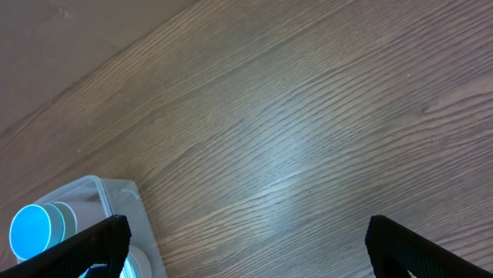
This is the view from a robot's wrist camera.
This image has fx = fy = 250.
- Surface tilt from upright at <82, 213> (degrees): 9
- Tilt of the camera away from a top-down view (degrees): 16
